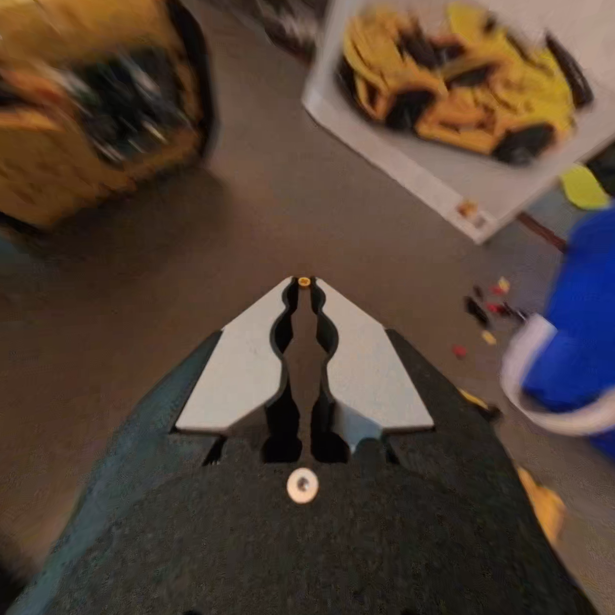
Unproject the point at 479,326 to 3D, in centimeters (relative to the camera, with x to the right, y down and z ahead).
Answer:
(17.0, 1.9, 25.6)

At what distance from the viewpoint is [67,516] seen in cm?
14.8

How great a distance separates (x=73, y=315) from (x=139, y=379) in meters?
0.068

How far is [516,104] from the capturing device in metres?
0.219

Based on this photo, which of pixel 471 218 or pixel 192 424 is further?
pixel 471 218

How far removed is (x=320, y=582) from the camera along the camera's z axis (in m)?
0.039

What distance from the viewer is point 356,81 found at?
0.266 metres

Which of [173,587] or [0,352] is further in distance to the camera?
[0,352]

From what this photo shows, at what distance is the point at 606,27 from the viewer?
176 mm

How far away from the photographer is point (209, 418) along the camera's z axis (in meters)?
0.066

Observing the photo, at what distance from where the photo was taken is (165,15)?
0.503 feet

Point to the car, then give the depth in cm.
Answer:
(83, 116), 15.4 cm

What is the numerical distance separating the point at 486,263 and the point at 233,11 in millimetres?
472

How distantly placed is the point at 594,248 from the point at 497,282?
11.8 cm

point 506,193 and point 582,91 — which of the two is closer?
point 582,91

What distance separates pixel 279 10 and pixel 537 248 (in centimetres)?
44.2

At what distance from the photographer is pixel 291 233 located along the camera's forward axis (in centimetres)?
25.1

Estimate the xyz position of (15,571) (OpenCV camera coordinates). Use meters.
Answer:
(-0.155, 0.140, 0.137)
